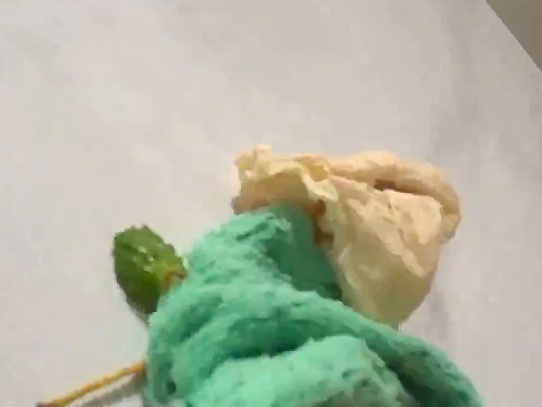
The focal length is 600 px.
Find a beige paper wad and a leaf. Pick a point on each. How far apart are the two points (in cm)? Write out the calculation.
Beige paper wad: at (371, 222), depth ≈ 14.7 cm
Leaf: at (145, 260), depth ≈ 13.5 cm
Gap in the image plane ≈ 5.5 cm
Depth gap = 14.7 - 13.5 = 1.2 cm
Total distance = sqrt(gap in the image plane^2 + depth gap^2) = sqrt(5.5^2 + 1.2^2) = 5.6 cm
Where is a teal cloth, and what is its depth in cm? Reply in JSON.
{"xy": [285, 370], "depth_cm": 10.0}
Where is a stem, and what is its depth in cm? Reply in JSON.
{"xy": [88, 391], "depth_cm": 11.3}
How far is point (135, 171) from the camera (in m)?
0.157
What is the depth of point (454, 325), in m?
0.214
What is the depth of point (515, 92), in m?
0.496
